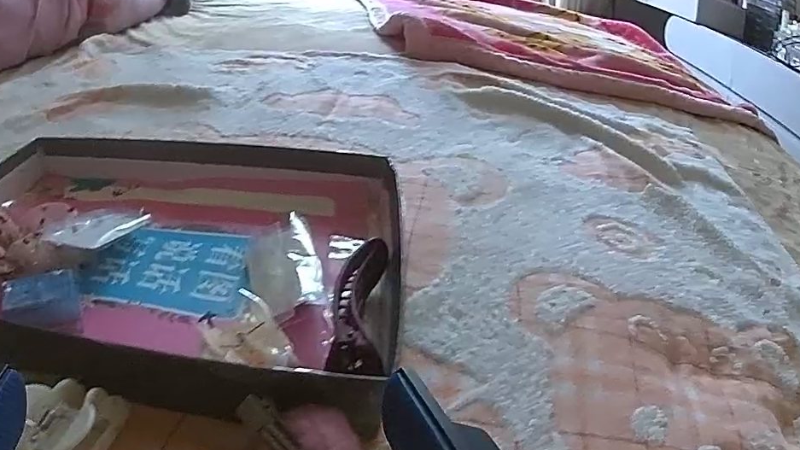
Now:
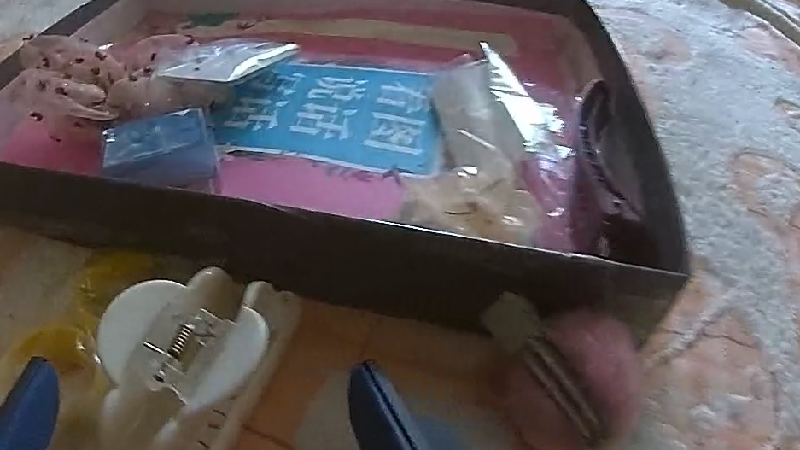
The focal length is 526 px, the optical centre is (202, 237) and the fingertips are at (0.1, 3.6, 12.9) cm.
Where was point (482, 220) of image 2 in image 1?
[247, 351]
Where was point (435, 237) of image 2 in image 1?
[211, 363]
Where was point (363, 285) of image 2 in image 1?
[168, 393]
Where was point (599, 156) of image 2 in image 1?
[354, 300]
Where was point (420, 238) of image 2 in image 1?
[201, 364]
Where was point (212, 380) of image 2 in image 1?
[62, 441]
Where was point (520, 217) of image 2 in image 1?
[276, 347]
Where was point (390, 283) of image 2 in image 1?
[184, 392]
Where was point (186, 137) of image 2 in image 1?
[59, 291]
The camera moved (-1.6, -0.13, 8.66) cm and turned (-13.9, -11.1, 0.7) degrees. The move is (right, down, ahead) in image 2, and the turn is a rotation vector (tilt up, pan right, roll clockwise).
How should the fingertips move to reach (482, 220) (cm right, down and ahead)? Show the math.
Same point in image 1: (247, 351)
Lens distortion: too large to triangulate
Estimated depth ~ 13.2 cm
Right of the camera ~ 7.8 cm
Down from the camera ~ -0.5 cm
Offset = (right, down, depth) - fingertips = (7.8, -0.5, 13.2) - (0.1, 3.6, 12.9) = (7.7, -4.1, 0.3) cm
Would the fingertips close on that exact spot? no
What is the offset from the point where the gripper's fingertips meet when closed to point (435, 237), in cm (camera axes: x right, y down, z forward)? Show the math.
Same point in image 1: (211, 363)
Lens distortion: too large to triangulate
Estimated depth ~ 11.9 cm
Right of the camera ~ 5.7 cm
Down from the camera ~ 0.0 cm
Offset = (right, down, depth) - fingertips = (5.7, 0.0, 11.9) - (0.1, 3.6, 12.9) = (5.6, -3.6, -1.0) cm
Would the fingertips close on that exact spot? no
